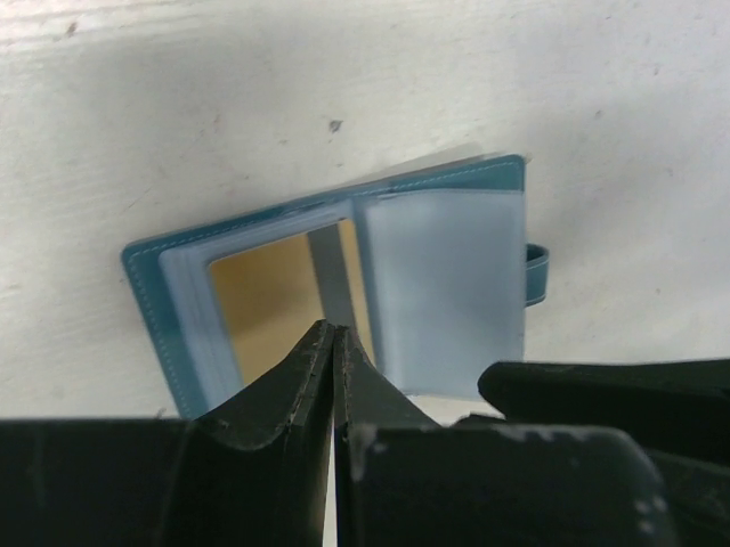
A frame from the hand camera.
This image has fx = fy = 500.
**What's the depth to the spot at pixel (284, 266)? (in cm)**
18.1 centimetres

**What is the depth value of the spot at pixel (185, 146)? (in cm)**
16.1 centimetres

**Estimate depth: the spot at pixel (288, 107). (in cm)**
17.1 centimetres

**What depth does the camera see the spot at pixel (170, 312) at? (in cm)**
17.3 centimetres

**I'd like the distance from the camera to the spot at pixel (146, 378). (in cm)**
18.4 centimetres

